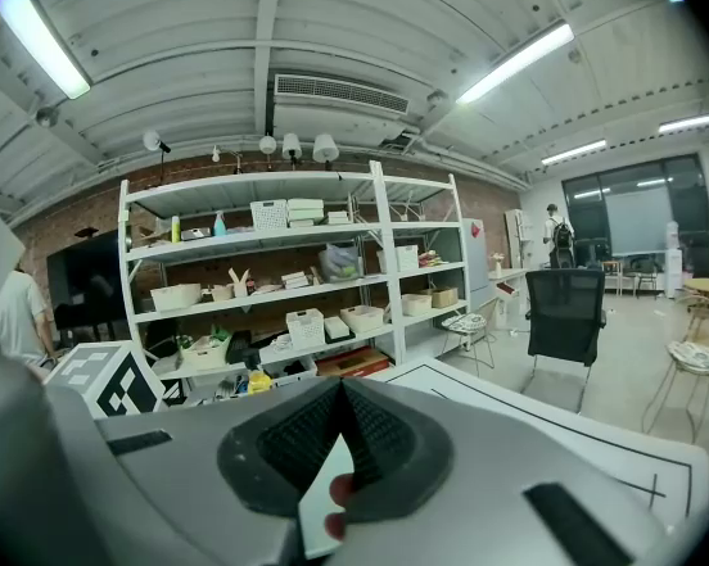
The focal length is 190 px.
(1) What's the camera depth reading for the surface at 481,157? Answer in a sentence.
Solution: The surface at 481,157 has a depth from the camera of 2.99 metres.
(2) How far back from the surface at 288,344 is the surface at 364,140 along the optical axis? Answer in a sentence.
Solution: The depth gap between the surface at 288,344 and the farther surface at 364,140 is 0.63 metres.
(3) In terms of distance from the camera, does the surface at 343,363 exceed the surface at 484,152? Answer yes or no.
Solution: no
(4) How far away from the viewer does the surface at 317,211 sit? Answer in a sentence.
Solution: The surface at 317,211 appears at a camera distance of 1.30 metres.
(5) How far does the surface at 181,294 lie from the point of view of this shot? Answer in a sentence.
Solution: The camera sees the surface at 181,294 at a depth of 0.95 metres.
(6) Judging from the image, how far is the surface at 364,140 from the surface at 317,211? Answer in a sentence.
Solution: The direct distance between the surface at 364,140 and the surface at 317,211 works out to 1.40 metres.
